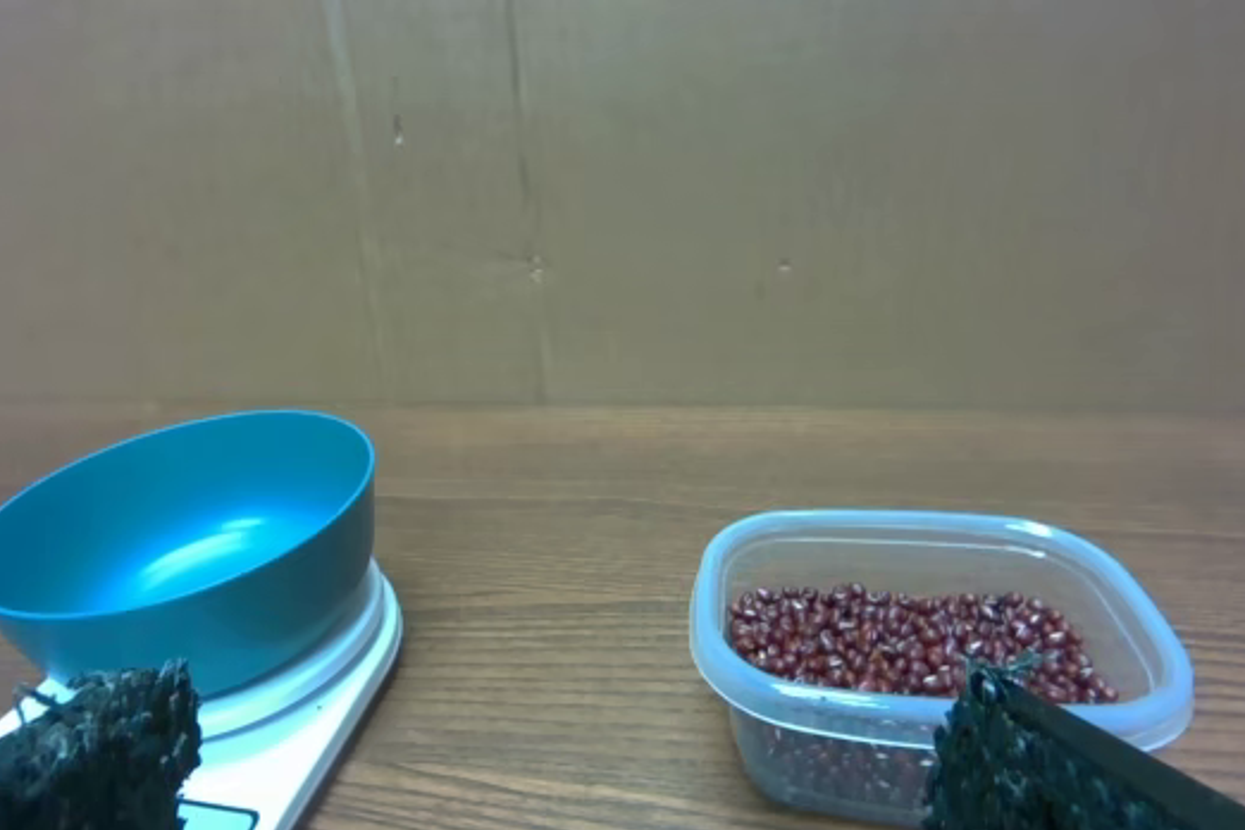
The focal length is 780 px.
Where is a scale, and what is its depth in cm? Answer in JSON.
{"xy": [280, 726], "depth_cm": 31.3}
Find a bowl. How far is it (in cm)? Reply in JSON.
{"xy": [184, 549], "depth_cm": 39.7}
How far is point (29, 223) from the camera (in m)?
0.687
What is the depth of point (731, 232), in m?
0.567
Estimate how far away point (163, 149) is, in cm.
63.3
